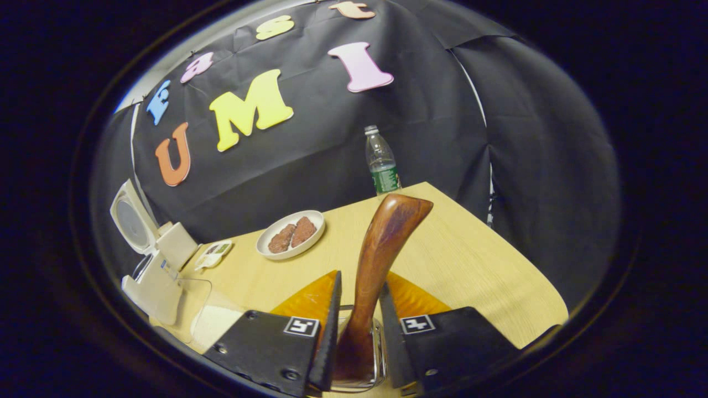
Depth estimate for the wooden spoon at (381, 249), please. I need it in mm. 83
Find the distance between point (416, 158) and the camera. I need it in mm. 597
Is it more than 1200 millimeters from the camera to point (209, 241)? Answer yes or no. No.
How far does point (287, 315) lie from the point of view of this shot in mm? 71
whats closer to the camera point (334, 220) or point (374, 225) point (374, 225)
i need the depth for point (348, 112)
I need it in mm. 517
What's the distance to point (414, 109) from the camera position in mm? 521
